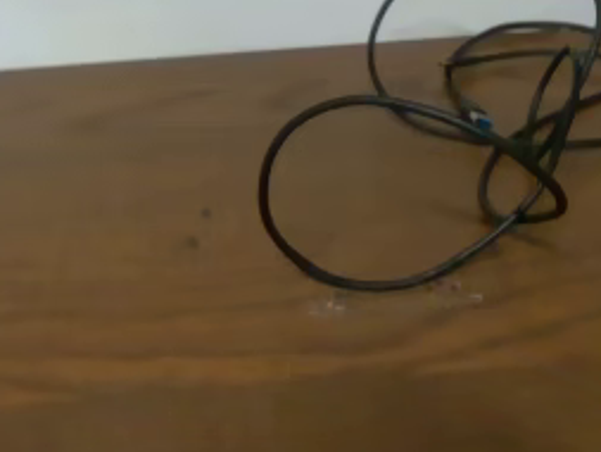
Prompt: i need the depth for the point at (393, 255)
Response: around 39cm

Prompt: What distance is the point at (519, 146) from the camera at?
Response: around 46cm

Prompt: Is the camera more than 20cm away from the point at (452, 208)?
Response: yes

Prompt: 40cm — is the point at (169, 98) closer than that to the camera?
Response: no

